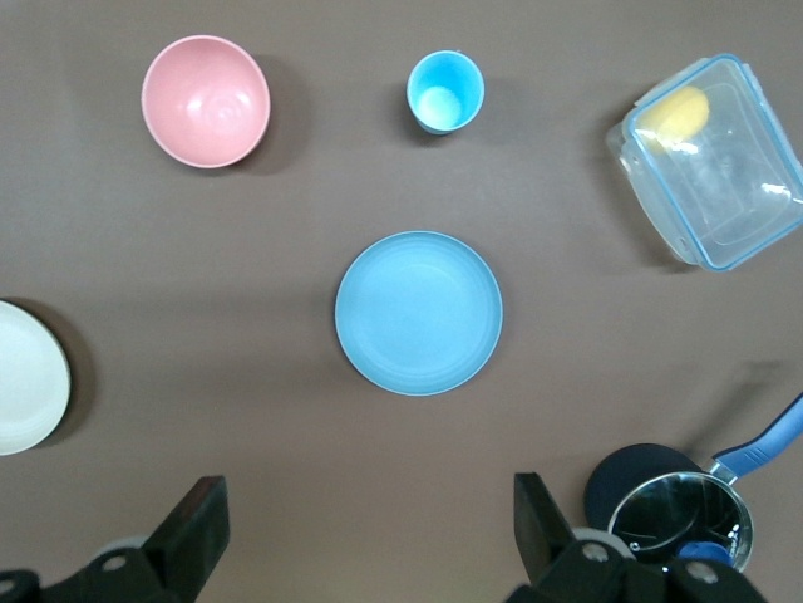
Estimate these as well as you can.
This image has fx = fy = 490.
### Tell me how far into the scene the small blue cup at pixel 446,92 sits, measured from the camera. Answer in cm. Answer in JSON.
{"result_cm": 55.0}

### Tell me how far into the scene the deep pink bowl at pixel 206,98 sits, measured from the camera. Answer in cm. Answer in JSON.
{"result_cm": 54.7}

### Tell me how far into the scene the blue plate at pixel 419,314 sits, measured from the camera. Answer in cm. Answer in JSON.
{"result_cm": 59.8}

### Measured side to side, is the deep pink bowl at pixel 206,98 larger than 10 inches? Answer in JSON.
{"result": false}

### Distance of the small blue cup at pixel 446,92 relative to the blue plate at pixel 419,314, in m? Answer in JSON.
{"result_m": 0.260}

